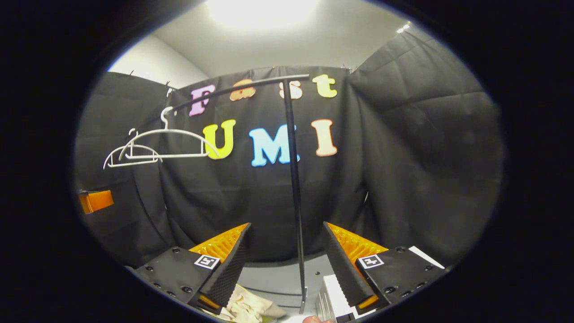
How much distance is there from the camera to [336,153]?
3.438 ft

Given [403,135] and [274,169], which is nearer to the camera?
[403,135]

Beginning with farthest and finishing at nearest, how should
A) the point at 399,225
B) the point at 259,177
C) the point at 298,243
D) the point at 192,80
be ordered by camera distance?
the point at 192,80
the point at 259,177
the point at 399,225
the point at 298,243

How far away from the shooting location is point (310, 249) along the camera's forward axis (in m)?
1.07

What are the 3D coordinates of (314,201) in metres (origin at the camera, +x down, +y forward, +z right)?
(0.310, 1.020, 0.194)

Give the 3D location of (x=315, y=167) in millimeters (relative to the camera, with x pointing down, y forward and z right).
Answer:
(22, 1020, 198)

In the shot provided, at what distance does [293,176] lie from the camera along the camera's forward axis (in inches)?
12.27

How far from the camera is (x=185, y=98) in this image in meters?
0.94

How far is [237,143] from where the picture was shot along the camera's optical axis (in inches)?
38.27

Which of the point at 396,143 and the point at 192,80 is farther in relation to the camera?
the point at 192,80

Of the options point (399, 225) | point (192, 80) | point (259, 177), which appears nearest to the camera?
point (399, 225)

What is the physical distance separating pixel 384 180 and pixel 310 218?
2.058 ft

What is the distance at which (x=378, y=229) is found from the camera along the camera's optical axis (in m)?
0.71

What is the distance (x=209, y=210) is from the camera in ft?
3.04

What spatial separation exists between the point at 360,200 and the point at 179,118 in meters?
1.76

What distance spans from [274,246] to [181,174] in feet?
3.31

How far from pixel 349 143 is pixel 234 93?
3.409 ft

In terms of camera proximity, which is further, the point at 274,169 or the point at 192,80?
the point at 192,80

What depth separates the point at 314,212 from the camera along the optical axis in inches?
40.46

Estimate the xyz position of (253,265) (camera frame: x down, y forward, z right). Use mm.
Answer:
(1039, 961, -321)

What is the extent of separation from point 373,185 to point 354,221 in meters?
0.46

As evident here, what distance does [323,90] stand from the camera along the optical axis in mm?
1040

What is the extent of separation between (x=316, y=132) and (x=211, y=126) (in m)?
0.81
